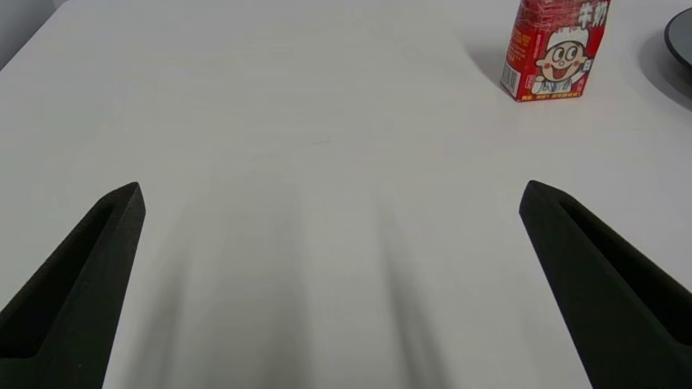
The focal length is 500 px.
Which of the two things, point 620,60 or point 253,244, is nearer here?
point 253,244

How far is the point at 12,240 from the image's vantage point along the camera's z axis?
10.17 inches

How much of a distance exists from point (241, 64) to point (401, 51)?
135mm

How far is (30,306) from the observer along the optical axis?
0.260 feet

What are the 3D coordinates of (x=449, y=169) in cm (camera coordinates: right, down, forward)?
(6.0, -1.4, 30.5)

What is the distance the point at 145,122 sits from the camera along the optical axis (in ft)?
1.15

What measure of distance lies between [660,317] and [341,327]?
14.5cm

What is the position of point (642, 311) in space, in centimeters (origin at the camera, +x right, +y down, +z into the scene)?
(4.8, 1.9, 8.5)

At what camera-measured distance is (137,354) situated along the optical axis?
0.20 meters

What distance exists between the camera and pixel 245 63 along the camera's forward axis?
0.42m

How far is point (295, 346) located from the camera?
21.0 cm

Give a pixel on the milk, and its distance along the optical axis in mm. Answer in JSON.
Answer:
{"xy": [560, 27], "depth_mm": 339}

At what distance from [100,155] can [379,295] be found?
0.21 meters

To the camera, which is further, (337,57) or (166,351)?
(337,57)

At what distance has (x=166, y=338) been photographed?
0.692 ft

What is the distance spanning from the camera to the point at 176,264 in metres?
0.25

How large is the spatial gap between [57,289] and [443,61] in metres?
0.38

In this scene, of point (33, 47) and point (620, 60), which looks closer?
point (620, 60)
